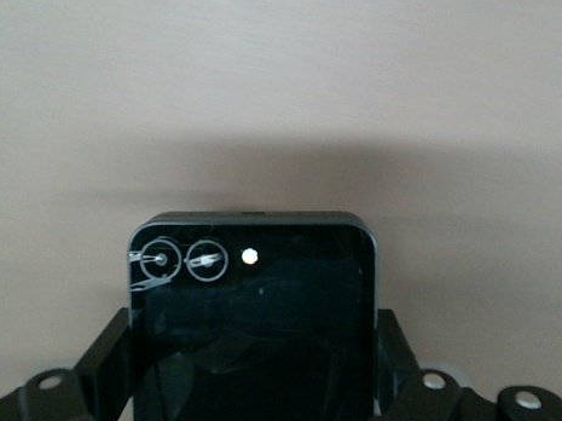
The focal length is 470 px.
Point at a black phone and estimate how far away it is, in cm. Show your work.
Position in the image: (253, 307)
Opposite edges: (129, 323), (375, 323)
Span in the image = 375 - 129 = 246 px
True span ~ 6.9 cm
Distance = focal length * true span / span in the image = 470 * 6.9 / 246 = 13.2 cm
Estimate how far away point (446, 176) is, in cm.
19.3
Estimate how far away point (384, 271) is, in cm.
19.8
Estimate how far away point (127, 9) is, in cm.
18.8
